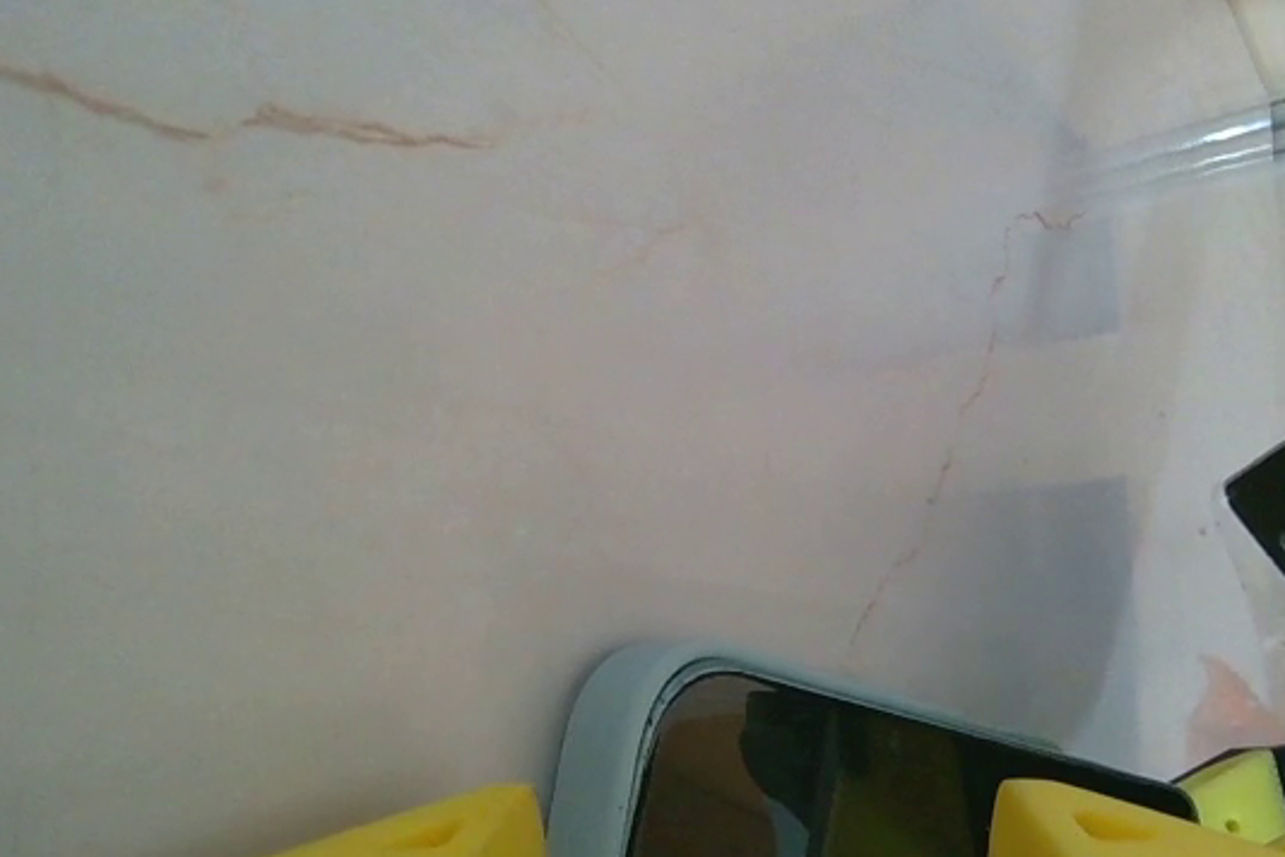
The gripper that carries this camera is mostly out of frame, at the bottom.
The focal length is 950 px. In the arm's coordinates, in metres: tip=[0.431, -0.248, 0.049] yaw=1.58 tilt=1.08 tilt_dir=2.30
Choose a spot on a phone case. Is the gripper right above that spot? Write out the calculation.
Phone case: pixel (585, 769)
Where the gripper would land: (614, 810)
Gap right in the image: about 0.000 m
Gap up in the image: about 0.004 m
Image right, in the arm's axes = (cos(yaw), sin(yaw)) = (cos(1.58), sin(1.58)) = (-0.009, 1.000)
Image up, in the arm's axes = (-sin(yaw), cos(yaw)) = (-1.000, -0.009)
Move = gap right * image right + gap up * image up = 0.000 * (-0.009, 1.000) + 0.004 * (-1.000, -0.009) = (-0.004, 0.000) m
Target = tip + move = (0.431, -0.248) + (-0.004, 0.000) = (0.427, -0.248) m
Distance to move = sqrt((-0.004)^2 + 0.000^2) = 0.004 m
Lined up (within 0.02 m)? 0.004 < 0.02, so yes
